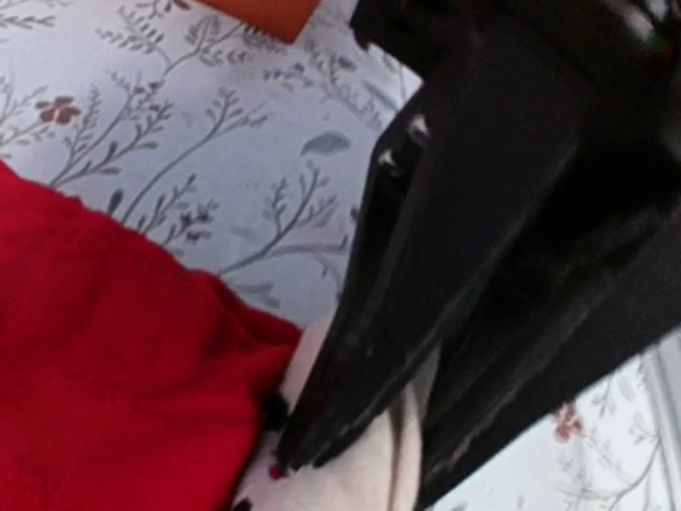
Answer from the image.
Operator: How far away does the surface at column 263, row 4 sit from the point where this was shot (inches)? Answer in JSON.
Robot: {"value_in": 9.1}
Operator: Distance from camera: which is greater, the surface at column 140, row 180 or the surface at column 445, row 375? Answer in JSON.
Robot: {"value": "surface at column 140, row 180"}
Operator: Is the surface at column 321, row 267 or is the surface at column 281, row 453 the farther one from the camera? Answer in JSON.
Robot: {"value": "surface at column 321, row 267"}
Operator: How far back from the lens is the surface at column 108, row 438 (inches)? Answer in JSON.
Robot: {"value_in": 3.6}
